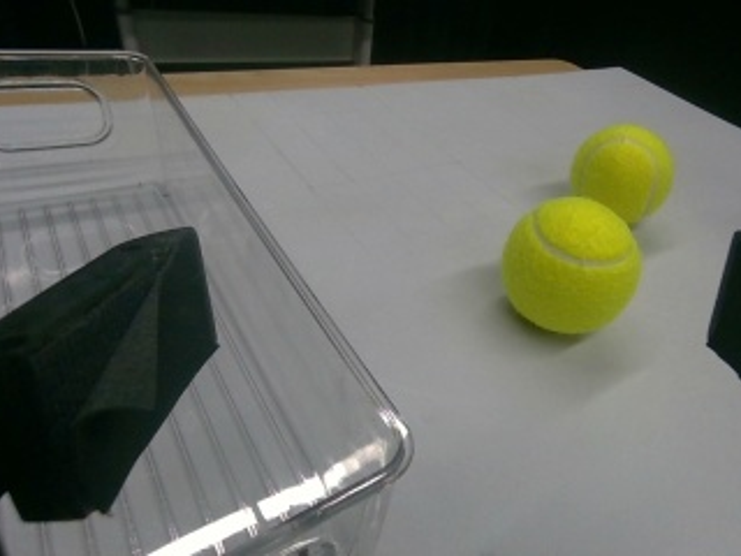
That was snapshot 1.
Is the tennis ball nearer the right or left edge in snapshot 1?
right
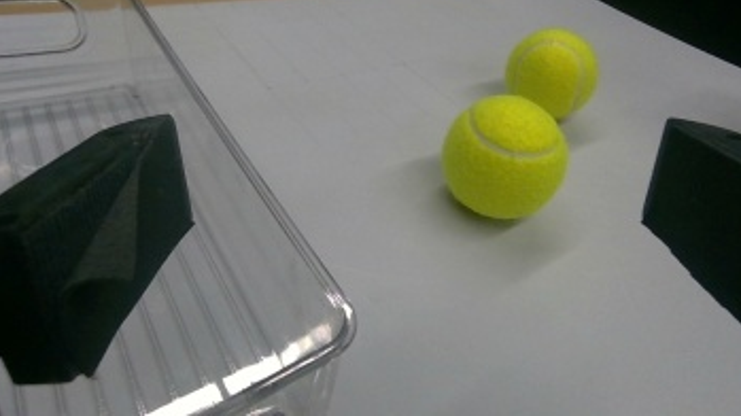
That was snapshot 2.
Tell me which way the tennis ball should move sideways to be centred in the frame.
left
